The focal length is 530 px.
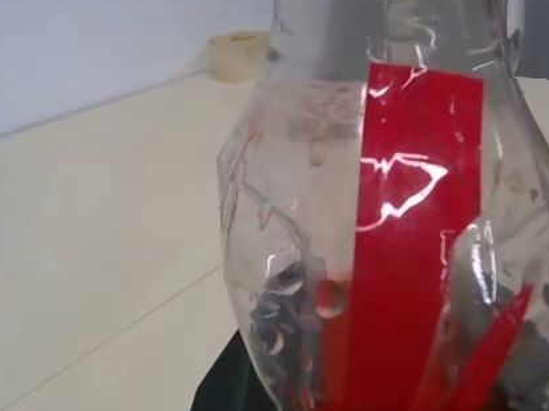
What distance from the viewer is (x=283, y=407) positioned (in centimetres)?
6.2

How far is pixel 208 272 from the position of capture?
1.105ft

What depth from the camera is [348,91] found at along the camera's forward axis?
6.2 cm

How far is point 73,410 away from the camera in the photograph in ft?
0.83

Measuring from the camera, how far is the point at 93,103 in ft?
2.23

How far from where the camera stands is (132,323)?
0.30 meters

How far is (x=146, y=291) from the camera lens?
326 millimetres

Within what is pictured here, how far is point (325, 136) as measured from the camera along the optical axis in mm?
62

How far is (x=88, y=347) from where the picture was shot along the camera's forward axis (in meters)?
0.29
